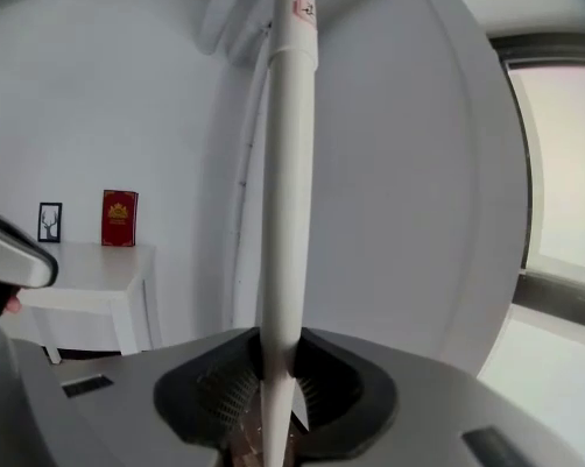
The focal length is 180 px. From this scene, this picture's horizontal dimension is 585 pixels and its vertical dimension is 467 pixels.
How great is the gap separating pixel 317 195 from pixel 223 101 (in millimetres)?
840

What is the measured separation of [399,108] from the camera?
37.4 cm

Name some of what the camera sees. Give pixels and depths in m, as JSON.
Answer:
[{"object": "broom", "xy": [287, 183], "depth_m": 0.076}]

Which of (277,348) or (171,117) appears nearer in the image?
(277,348)

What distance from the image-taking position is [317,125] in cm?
65.1

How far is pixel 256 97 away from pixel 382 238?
0.708m

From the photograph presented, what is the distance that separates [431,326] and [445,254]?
15.4cm

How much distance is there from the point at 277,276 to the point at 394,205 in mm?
416

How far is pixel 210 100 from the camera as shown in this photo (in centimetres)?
82.6

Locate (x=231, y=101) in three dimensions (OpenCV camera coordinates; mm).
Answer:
(-356, -801, 896)

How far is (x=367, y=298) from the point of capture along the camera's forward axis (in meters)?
0.438

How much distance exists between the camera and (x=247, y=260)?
1.860 feet

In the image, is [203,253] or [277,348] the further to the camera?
[203,253]

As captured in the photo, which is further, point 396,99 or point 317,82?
point 317,82

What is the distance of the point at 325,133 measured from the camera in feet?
2.002

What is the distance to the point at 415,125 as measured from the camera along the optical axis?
34.4cm

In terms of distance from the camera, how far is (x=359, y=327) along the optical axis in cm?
44.3

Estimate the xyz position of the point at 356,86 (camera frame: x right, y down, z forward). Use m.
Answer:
(0.217, -0.494, 0.486)
